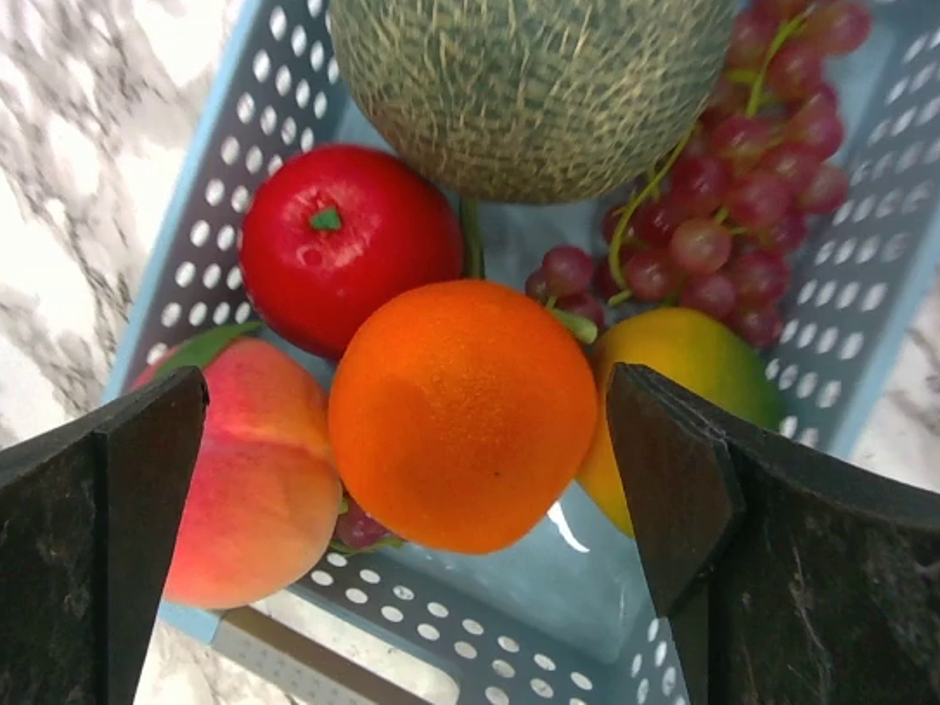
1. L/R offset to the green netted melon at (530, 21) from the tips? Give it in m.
0.030 metres right
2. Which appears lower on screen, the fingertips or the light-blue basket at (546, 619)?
the light-blue basket at (546, 619)
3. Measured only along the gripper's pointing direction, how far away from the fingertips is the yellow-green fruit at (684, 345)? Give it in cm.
about 3.5 centimetres
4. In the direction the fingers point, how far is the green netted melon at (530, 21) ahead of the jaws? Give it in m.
about 0.070 metres
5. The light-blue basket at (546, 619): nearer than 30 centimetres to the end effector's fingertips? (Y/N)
Y
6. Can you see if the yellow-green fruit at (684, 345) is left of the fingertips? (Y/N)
N
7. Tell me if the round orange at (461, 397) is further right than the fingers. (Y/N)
Y
